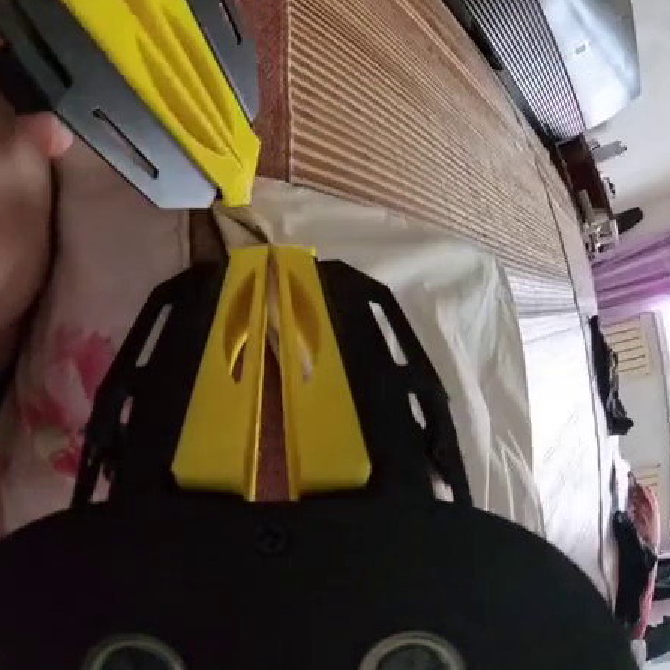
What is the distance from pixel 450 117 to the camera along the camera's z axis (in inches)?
37.44

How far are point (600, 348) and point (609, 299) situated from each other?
4899 millimetres

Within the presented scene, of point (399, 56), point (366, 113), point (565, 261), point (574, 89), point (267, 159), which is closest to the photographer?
point (267, 159)

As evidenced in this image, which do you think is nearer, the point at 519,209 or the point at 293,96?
the point at 293,96

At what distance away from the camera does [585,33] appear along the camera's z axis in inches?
87.45

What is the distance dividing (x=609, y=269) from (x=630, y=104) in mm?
3548

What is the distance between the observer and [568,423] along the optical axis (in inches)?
54.74

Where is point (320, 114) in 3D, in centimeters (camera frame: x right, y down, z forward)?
(-1.3, -27.3, 48.1)

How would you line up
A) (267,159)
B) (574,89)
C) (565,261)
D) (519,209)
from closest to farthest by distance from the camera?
1. (267,159)
2. (519,209)
3. (565,261)
4. (574,89)

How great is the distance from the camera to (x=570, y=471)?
4.374 ft

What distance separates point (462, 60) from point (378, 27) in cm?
76.1

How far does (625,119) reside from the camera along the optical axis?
3.533m

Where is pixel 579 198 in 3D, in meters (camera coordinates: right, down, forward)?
(2.515, -1.196, 3.800)

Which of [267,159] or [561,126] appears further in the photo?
[561,126]

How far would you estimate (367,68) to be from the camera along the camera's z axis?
2.039ft

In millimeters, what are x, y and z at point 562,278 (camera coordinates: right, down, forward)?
(1034, -199, 1795)

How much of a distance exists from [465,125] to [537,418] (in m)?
0.803

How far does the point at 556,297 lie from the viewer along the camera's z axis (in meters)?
1.577

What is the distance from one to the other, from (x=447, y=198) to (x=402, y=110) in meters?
0.196

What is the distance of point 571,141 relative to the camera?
384.1cm

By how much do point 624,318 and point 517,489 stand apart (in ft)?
23.451

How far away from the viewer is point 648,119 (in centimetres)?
357.5
